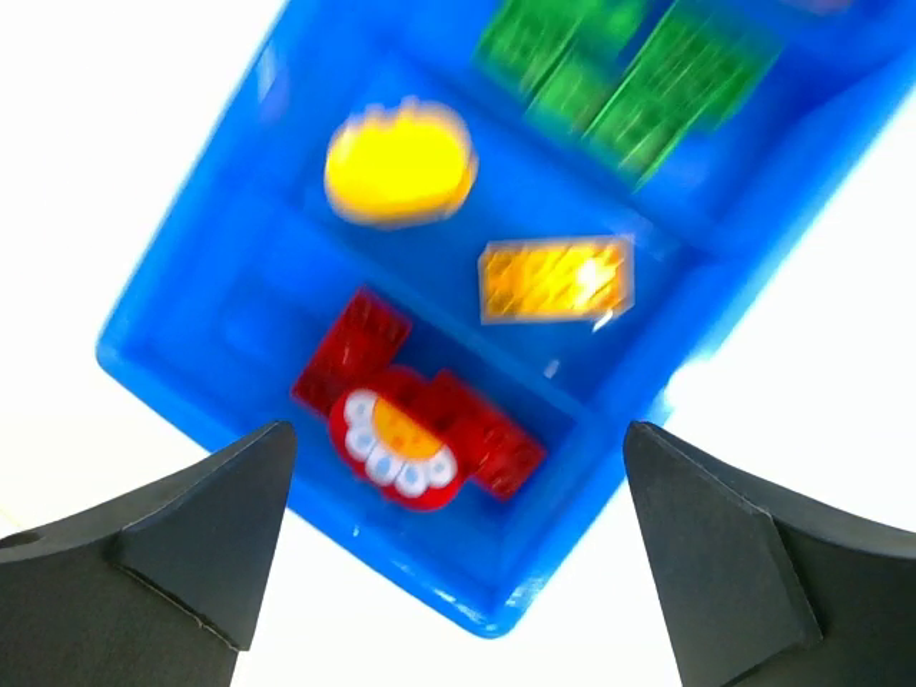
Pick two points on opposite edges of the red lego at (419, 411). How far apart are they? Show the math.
Real span ≈ 6.3 cm
Opposite edges: (360, 474), (453, 375)
Apparent span = sqrt((453 - 360)^2 + (474 - 375)^2) = 136 px
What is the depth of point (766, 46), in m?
0.225
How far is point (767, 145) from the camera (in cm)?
25.4
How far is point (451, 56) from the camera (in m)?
0.270
